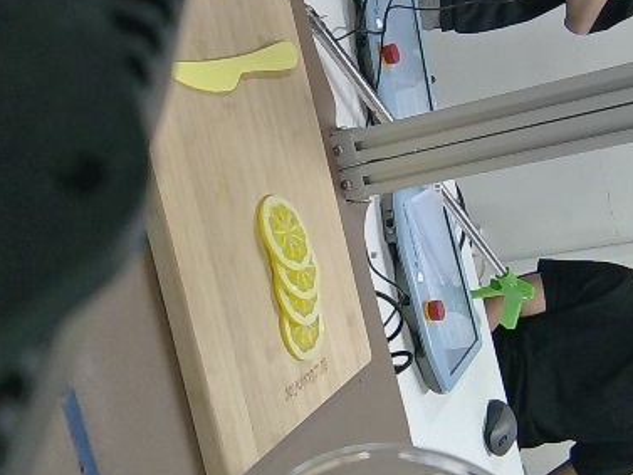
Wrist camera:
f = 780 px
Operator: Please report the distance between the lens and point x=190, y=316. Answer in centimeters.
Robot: About 47.0 centimeters
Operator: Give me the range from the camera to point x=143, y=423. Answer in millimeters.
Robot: About 443 millimeters
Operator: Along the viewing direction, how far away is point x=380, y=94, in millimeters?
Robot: About 1053 millimeters
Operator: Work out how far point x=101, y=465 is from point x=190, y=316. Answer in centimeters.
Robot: About 10.0 centimeters
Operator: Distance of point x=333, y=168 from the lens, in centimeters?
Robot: About 69.6 centimeters
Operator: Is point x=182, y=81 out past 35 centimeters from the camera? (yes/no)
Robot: Yes
